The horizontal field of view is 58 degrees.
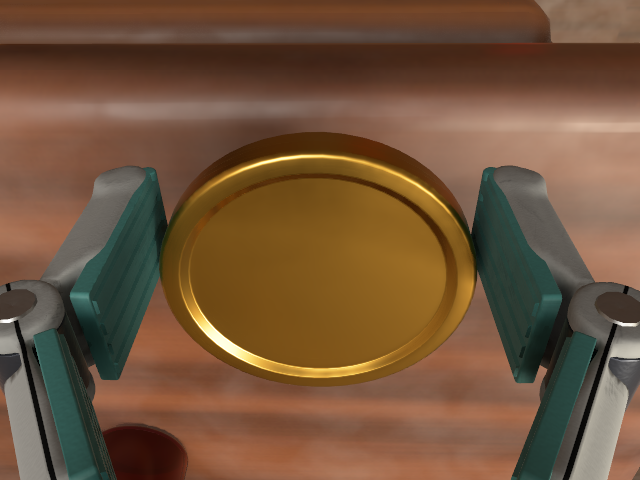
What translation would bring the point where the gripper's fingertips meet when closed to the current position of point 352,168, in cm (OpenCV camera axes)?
(0.7, -1.1, -1.9)

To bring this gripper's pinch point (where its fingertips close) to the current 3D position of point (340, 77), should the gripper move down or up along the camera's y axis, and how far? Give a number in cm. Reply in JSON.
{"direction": "up", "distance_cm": 5.0}

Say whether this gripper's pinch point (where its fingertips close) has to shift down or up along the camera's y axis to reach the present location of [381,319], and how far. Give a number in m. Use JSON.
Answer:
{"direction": "down", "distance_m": 0.024}

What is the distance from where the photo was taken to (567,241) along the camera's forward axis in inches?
4.42

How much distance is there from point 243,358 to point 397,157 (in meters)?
0.071

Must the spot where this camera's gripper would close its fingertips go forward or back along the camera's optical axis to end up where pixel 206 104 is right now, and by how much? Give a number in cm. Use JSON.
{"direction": "forward", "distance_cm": 5.2}

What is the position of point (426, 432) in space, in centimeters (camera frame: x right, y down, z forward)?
(5.4, 9.8, 29.5)

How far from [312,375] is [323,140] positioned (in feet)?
0.233

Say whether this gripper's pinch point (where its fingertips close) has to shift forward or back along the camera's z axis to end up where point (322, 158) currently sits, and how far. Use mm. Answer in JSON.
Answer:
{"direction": "back", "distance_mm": 20}

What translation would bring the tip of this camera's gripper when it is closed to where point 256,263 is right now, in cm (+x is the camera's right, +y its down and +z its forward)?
(-1.5, 0.9, 0.0)

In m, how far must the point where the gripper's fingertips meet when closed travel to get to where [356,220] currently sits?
0.012

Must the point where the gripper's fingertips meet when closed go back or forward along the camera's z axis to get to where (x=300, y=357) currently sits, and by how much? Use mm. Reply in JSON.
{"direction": "forward", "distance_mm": 21}

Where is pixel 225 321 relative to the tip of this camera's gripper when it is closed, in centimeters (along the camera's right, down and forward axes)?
(-2.4, 2.4, 1.3)

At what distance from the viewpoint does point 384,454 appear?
308mm

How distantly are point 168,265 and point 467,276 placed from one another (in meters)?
0.070

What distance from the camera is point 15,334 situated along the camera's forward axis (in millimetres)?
93

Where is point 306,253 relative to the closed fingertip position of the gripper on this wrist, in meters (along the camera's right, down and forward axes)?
(-0.003, 0.006, -0.002)

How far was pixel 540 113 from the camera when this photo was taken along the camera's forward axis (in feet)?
0.612

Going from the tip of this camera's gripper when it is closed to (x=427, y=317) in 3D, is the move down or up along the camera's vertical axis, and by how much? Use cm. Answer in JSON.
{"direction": "down", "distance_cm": 2.3}

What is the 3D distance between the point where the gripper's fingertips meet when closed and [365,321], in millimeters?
29
